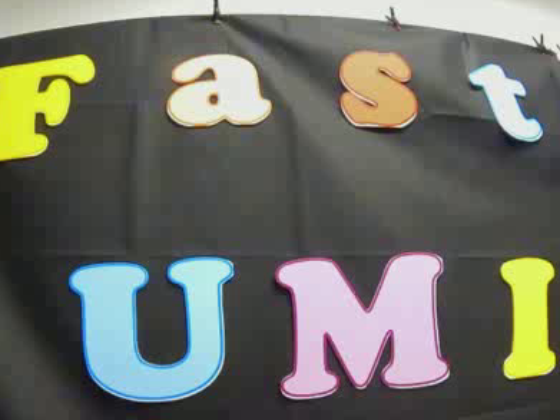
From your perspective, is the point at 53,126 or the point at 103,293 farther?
the point at 53,126

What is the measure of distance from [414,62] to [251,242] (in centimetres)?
69.1

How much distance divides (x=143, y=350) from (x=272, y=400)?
28.1cm

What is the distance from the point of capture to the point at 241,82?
3.503 ft

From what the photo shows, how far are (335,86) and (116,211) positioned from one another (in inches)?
24.05

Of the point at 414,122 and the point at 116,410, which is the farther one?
the point at 414,122

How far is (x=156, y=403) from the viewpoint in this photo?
79.0 centimetres

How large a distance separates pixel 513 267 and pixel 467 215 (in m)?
0.162

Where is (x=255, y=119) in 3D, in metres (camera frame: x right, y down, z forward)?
(-0.050, -0.236, 1.036)

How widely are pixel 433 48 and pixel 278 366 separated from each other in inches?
38.60

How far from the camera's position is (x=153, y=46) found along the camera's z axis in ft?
3.583

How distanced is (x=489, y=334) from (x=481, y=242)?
21.9 cm

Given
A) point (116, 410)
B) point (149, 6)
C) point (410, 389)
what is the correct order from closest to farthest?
point (116, 410) → point (410, 389) → point (149, 6)

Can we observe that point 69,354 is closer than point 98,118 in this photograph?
Yes

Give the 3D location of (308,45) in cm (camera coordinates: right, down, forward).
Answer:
(8.9, -48.2, 111.4)

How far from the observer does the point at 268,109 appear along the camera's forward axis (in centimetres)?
104.8

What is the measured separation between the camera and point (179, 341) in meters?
0.843

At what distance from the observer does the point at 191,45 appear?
1103 millimetres

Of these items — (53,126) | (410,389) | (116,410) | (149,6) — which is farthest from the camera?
(149,6)

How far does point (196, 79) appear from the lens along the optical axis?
1.062 meters

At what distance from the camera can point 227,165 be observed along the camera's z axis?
0.988 m

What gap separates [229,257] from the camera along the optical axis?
91.4 centimetres

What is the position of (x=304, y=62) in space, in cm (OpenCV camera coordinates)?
(7.3, -41.8, 109.3)
